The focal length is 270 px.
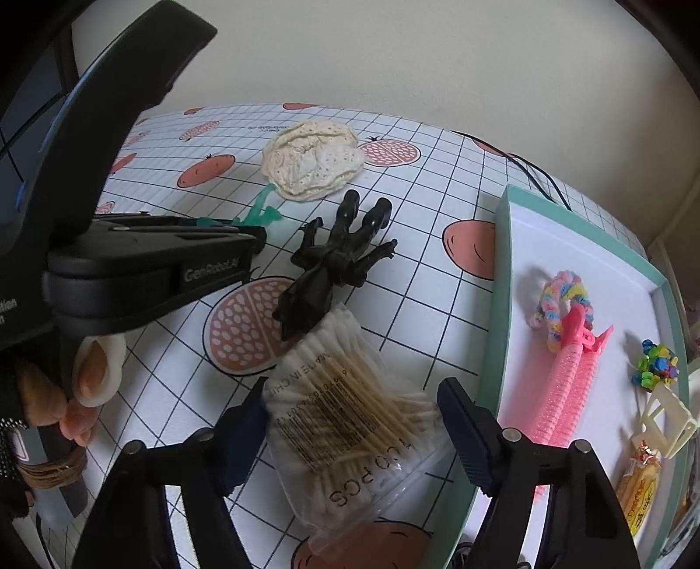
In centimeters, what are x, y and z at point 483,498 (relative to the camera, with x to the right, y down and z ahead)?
(6.4, 9.5, 9.8)

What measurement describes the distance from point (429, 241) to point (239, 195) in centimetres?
16.6

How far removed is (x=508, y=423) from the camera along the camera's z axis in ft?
0.383

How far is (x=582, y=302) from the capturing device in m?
0.113

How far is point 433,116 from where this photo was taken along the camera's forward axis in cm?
32.6

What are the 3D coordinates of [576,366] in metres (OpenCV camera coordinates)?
(0.112, 0.029, 0.099)

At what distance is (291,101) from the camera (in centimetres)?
38.4

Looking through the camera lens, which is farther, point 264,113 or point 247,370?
point 264,113

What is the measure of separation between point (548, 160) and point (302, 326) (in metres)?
0.425

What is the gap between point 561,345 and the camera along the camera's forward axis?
116 millimetres

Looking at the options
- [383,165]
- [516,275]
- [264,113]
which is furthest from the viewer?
[264,113]

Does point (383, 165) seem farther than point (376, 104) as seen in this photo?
No

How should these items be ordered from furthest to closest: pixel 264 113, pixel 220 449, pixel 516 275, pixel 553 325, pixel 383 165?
pixel 264 113, pixel 383 165, pixel 516 275, pixel 553 325, pixel 220 449

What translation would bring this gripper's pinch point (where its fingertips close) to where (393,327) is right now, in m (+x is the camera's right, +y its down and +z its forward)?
(0.020, -0.026, 0.019)

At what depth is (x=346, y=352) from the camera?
0.107m

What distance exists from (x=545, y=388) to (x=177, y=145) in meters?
0.505

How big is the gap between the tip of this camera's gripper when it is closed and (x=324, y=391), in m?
0.035

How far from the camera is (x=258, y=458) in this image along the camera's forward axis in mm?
112

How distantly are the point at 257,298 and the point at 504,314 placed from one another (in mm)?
141

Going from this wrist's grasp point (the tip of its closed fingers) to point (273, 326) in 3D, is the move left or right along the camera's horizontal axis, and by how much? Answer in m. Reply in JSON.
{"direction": "left", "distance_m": 0.047}

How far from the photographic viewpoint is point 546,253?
174 mm

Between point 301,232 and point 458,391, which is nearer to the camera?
point 458,391

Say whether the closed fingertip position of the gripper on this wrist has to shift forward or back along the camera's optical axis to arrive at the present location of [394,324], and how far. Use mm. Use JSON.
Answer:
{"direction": "forward", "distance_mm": 20}

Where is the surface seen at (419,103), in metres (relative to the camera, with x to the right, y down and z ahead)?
(0.099, -0.315, 0.317)

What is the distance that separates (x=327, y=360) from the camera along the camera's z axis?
103 millimetres

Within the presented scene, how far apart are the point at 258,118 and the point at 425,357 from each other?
1.303 feet

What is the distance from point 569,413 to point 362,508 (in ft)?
0.340
